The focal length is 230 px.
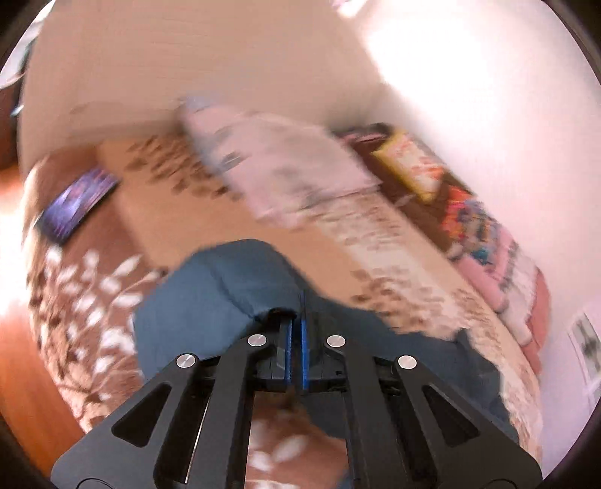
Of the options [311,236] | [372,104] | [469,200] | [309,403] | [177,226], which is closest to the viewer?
[309,403]

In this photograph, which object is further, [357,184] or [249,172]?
[357,184]

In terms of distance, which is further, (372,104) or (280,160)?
(372,104)

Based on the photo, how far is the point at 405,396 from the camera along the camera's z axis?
51 mm

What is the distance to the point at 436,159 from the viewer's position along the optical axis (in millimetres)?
1161

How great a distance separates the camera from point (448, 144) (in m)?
1.143

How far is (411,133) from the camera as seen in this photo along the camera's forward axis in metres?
1.268

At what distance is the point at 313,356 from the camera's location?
0.074 meters

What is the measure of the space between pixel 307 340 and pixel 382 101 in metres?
1.683

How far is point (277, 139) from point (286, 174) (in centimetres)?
15.6

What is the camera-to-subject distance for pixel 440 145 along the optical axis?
1.177m

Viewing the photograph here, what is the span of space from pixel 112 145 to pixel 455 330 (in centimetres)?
89.7

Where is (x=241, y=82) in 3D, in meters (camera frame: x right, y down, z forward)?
(-0.150, -0.432, 0.504)

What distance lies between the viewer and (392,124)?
4.321ft

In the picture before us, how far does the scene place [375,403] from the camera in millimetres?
48

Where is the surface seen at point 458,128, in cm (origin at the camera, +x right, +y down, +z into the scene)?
(103.7, -71.9, 106.8)

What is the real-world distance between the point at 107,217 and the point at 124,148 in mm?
206

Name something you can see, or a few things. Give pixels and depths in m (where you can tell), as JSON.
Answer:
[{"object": "phone", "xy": [75, 203]}, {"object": "pillow", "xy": [278, 169], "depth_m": 0.438}, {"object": "leaf-patterned blanket", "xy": [75, 301]}]
